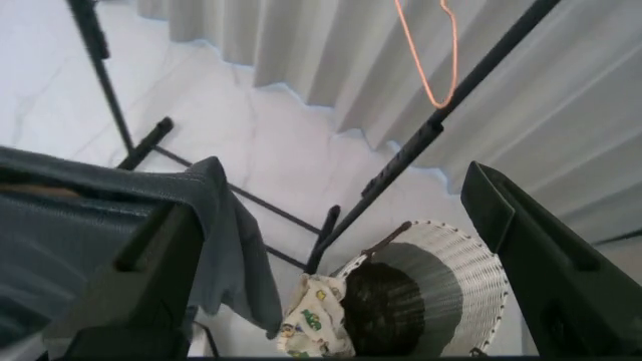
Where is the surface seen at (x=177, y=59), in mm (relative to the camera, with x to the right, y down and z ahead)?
(-604, -519, 1390)

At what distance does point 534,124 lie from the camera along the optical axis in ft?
3.552

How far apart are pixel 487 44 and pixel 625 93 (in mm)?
406

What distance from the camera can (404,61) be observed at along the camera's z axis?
111.6 cm

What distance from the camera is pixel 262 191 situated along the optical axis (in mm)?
1214

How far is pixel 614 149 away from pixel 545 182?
234 millimetres

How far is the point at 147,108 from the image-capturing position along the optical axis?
4.079 feet

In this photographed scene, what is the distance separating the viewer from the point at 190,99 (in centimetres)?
131.6

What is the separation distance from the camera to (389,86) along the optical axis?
3.981 ft

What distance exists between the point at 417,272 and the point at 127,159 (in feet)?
3.315

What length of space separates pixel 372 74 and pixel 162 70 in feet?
2.839

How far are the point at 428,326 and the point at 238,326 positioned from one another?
0.575 metres

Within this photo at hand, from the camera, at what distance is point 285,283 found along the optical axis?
108.4cm

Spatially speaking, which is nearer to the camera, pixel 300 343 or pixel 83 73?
pixel 300 343

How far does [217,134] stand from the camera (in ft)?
4.181

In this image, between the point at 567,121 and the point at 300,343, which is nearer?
the point at 300,343

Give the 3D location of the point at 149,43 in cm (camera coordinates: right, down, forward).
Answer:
(-72.1, -58.8, 138.9)

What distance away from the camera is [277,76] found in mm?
1439

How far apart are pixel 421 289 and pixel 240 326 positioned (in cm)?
57.7

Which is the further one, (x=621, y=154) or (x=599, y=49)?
(x=621, y=154)

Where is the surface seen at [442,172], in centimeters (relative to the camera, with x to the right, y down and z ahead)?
(57.3, -3.4, 148.9)

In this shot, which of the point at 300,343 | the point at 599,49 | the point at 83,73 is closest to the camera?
the point at 300,343

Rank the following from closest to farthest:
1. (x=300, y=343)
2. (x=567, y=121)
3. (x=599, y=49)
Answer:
(x=300, y=343)
(x=599, y=49)
(x=567, y=121)
